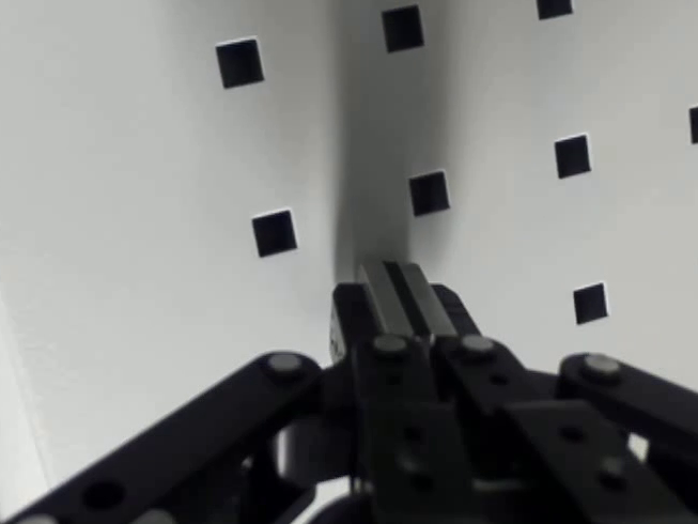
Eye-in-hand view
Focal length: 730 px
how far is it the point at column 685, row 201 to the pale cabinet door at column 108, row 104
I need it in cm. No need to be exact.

The distance is about 16 centimetres.

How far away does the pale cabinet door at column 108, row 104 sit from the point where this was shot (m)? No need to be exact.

Roughly 0.17 metres from the viewpoint.

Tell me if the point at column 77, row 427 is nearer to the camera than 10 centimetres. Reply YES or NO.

NO

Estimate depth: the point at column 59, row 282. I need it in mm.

I'd say 173 millimetres.

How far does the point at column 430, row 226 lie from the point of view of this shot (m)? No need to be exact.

0.19 metres.

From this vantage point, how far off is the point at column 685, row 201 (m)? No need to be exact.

0.21 metres, roughly.

